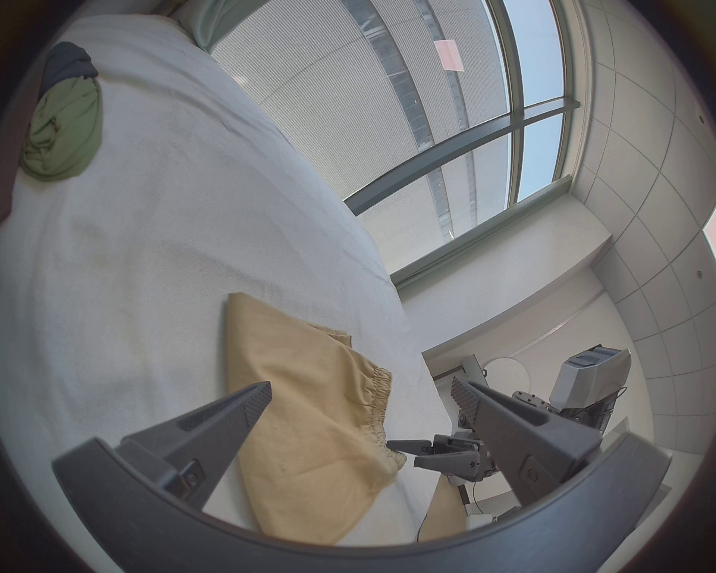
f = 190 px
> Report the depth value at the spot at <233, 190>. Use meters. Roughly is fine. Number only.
0.26
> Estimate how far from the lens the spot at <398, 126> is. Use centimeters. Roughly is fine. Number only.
102
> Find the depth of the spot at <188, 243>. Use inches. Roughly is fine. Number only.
6
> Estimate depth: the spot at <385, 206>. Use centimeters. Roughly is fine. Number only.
145
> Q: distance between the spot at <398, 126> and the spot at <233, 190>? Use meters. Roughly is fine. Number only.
1.27
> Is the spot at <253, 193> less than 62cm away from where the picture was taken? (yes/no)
Yes
